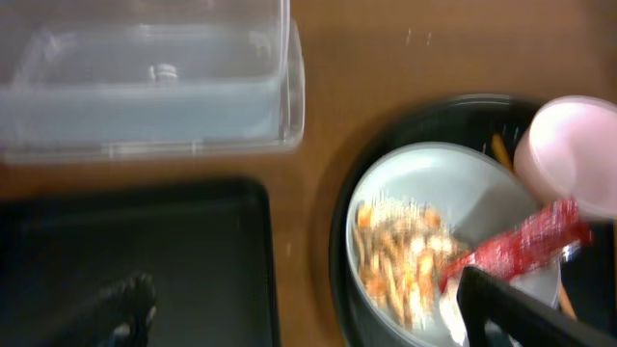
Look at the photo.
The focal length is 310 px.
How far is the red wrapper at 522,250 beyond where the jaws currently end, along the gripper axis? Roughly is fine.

138 mm

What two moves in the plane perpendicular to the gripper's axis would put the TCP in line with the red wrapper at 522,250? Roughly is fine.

Right 181 mm; down 101 mm

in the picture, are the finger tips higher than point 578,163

No

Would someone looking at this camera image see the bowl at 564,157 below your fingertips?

No

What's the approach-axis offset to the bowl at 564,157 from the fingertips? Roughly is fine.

238 mm

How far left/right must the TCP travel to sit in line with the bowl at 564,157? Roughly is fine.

Right 275 mm

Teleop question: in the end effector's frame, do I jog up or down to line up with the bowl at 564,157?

Down

